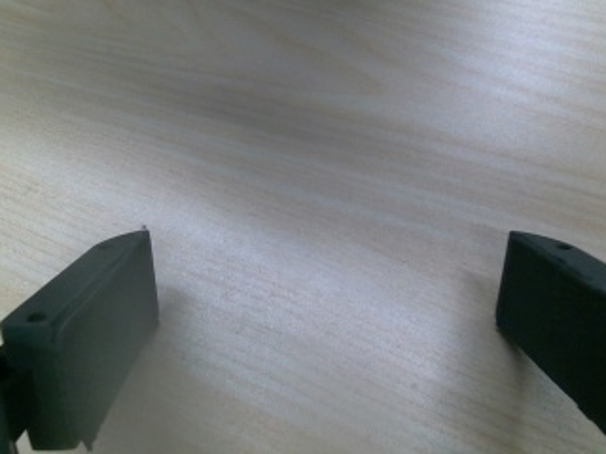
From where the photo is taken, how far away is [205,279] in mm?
107

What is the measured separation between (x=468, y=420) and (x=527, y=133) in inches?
3.59

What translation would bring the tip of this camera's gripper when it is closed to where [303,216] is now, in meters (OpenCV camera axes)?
(-0.005, -0.009, 0.004)

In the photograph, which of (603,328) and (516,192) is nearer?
(603,328)

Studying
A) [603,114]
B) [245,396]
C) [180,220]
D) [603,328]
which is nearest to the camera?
[603,328]

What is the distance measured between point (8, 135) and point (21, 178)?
19 millimetres

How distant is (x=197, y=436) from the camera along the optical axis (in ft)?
0.29

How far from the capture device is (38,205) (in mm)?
115

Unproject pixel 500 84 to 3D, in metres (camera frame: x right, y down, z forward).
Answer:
(0.068, -0.050, 0.144)

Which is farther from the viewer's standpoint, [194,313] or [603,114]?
[603,114]

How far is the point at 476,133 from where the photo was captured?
0.13m

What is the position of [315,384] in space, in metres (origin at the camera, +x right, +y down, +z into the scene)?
(0.003, 0.037, 0.096)

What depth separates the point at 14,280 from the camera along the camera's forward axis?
104 millimetres

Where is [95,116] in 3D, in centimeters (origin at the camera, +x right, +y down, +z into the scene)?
(-6.7, -3.6, 13.1)

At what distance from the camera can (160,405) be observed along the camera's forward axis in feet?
0.30

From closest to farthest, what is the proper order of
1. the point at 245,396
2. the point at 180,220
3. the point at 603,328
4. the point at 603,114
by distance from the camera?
the point at 603,328
the point at 245,396
the point at 180,220
the point at 603,114

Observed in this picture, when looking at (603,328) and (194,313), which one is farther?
(194,313)

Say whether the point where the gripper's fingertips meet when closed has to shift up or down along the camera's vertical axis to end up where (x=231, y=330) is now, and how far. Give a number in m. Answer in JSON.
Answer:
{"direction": "down", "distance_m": 0.019}

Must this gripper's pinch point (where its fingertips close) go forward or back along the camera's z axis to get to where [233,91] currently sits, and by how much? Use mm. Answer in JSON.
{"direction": "forward", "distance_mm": 25}

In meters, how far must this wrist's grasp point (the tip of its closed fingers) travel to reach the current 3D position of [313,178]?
0.02

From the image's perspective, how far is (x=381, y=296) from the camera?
0.350 ft

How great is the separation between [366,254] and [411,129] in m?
0.05

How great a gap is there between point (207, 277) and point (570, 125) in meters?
0.12

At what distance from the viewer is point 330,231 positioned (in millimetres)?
115

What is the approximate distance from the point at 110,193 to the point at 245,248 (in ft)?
0.14

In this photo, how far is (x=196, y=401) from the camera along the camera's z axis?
0.09 m

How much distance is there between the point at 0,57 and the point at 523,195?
0.592 feet
